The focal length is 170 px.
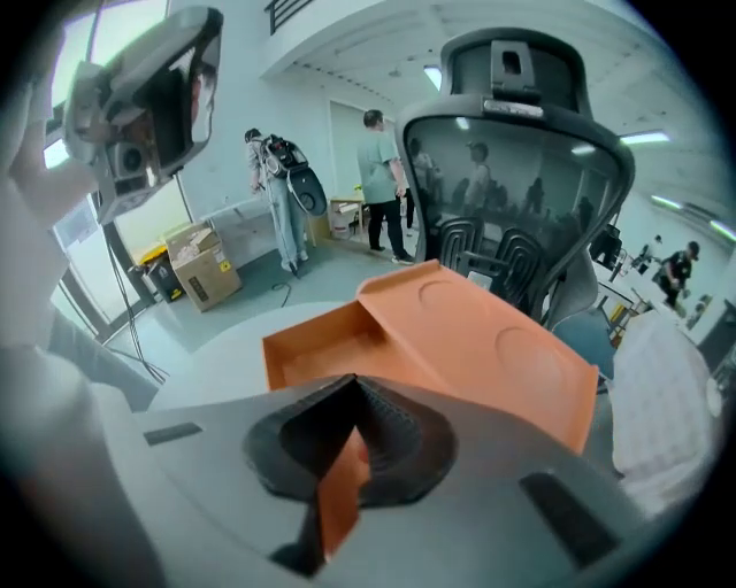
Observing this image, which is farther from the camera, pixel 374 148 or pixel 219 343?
pixel 374 148

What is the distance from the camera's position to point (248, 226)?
81.01 inches

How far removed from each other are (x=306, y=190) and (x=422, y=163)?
126.6 cm

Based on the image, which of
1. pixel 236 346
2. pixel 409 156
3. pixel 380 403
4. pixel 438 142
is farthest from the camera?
pixel 409 156

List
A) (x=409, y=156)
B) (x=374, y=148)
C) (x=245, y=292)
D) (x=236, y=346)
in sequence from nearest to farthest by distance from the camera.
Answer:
(x=236, y=346)
(x=409, y=156)
(x=374, y=148)
(x=245, y=292)

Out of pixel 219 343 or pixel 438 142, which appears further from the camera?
pixel 438 142

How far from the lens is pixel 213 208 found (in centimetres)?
151.4

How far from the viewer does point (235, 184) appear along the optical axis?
1594 mm

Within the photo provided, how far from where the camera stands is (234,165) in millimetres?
1480

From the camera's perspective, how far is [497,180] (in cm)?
26.8

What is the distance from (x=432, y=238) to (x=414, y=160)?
0.230 metres

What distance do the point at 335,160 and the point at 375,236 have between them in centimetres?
179.2

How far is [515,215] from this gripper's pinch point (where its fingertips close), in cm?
46.6

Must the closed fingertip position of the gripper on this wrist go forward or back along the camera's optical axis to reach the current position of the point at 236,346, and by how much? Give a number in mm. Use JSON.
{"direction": "forward", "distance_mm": 121}

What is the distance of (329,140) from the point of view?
2.331 m

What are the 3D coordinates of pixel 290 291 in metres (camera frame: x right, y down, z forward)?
(-0.749, -0.021, 1.763)

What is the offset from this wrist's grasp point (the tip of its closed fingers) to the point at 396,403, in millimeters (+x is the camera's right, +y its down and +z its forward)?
(23, -3, -36)

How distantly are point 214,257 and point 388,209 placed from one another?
1826mm

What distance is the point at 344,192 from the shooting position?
307.1 centimetres

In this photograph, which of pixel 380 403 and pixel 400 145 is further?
pixel 400 145

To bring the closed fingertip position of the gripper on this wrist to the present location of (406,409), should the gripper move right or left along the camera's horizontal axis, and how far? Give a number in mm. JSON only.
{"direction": "right", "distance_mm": 26}

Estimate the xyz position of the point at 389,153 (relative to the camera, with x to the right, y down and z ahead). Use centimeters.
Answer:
(26.7, -134.1, 139.1)

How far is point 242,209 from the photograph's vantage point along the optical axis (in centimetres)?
184.5

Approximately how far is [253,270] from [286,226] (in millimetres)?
920

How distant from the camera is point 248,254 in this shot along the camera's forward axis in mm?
2224

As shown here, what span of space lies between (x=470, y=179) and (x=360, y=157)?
170.3cm

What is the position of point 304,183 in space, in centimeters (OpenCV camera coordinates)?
(-48.0, -92.8, 128.4)
